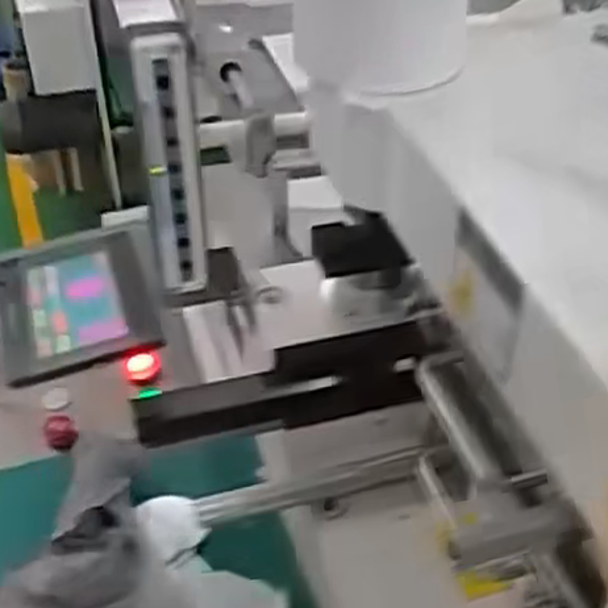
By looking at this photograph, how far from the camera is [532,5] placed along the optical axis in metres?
0.624

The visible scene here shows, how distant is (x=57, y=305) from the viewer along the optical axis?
0.922 meters

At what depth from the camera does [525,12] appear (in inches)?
24.68

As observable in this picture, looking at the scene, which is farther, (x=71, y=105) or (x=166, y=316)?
(x=71, y=105)

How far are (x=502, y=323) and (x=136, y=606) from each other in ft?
1.221

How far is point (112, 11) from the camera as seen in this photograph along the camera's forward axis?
2115 millimetres

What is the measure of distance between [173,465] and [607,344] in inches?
15.87

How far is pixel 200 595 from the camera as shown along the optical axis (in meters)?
0.660

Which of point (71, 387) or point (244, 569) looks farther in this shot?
point (71, 387)

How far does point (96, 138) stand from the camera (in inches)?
95.05

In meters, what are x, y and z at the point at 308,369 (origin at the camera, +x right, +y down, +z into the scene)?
(0.003, 0.046, 0.658)

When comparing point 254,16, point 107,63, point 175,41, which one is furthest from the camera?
point 107,63

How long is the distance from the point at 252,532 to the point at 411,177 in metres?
0.347

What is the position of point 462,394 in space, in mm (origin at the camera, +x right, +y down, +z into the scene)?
(96, 54, 557)

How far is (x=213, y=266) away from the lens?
69.6cm

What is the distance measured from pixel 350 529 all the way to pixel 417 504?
0.159ft

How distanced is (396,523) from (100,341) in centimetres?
39.7

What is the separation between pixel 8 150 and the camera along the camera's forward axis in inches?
95.64

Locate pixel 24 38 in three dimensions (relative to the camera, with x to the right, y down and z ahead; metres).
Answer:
(-0.631, -0.597, 2.231)

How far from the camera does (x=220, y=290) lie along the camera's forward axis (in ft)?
2.287

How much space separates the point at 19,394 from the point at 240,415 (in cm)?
32.2

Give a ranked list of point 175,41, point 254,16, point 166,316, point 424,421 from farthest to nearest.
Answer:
point 166,316
point 254,16
point 424,421
point 175,41

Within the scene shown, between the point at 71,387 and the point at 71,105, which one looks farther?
the point at 71,105
